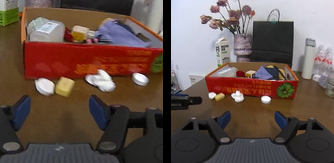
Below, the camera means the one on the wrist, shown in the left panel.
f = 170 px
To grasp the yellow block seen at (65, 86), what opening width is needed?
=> 26 mm
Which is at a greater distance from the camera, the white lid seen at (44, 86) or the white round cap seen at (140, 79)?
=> the white round cap
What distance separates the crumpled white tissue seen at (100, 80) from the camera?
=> 265 mm
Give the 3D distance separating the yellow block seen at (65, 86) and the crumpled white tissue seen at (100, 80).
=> 61 mm
